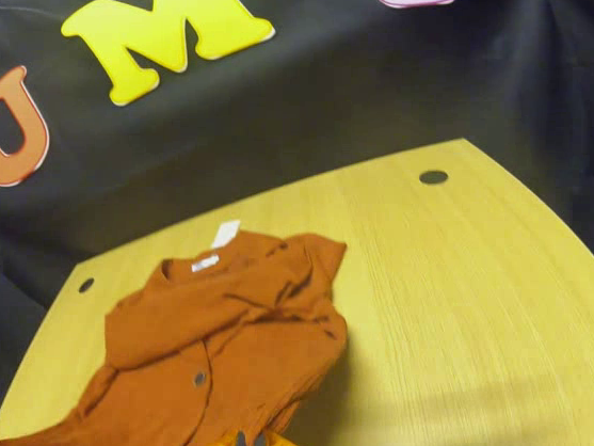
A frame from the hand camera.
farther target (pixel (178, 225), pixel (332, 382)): pixel (178, 225)
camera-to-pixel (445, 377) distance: 31.1 cm
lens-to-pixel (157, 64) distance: 56.0 cm
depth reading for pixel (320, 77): 60.0 cm
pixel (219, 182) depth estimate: 73.1 cm
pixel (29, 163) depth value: 62.9 cm
